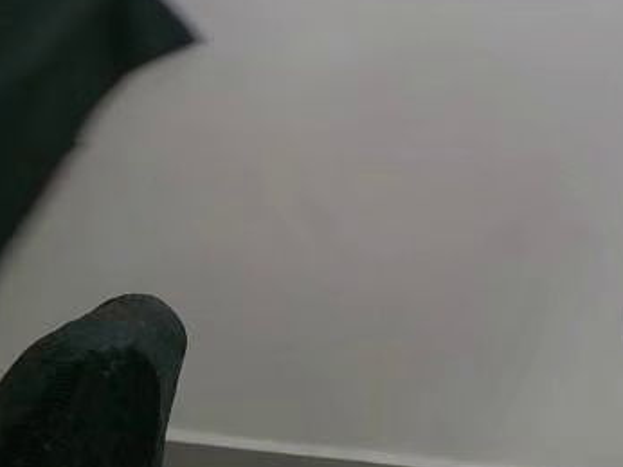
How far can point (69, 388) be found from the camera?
2.93 inches

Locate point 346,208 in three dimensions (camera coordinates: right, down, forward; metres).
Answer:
(0.038, -0.027, 0.767)

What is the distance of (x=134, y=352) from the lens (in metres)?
0.082

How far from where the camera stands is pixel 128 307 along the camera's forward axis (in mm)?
95

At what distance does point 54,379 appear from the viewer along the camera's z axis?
0.075m

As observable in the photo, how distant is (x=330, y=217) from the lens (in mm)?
774

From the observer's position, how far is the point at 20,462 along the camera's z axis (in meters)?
0.067

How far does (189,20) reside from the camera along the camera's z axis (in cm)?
67.1

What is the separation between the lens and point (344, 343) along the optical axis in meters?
0.838

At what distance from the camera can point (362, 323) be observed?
82.3cm

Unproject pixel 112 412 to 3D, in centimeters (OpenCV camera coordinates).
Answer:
(-2.1, 1.9, 7.8)

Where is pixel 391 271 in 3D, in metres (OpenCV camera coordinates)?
(0.088, 0.041, 0.791)
